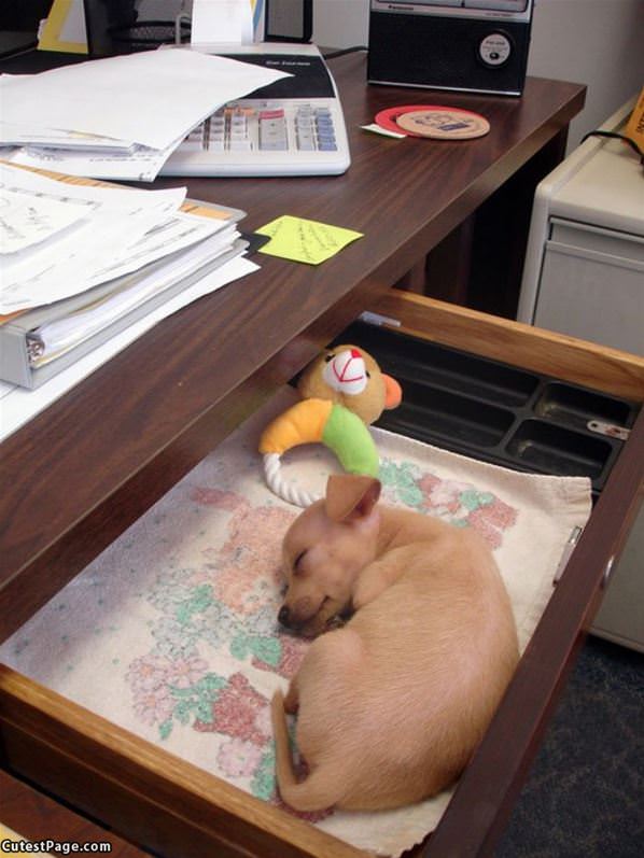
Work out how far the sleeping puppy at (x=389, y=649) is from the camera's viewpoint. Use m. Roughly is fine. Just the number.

1.04

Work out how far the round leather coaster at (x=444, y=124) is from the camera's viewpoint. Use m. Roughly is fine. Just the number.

1.52

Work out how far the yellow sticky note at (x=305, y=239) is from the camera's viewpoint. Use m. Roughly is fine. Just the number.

1.25

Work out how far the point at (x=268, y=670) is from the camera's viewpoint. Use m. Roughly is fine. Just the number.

1.10

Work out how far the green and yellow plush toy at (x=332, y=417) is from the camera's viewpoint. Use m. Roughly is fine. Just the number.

1.29

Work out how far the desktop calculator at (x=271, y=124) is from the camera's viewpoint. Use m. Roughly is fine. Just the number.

1.44

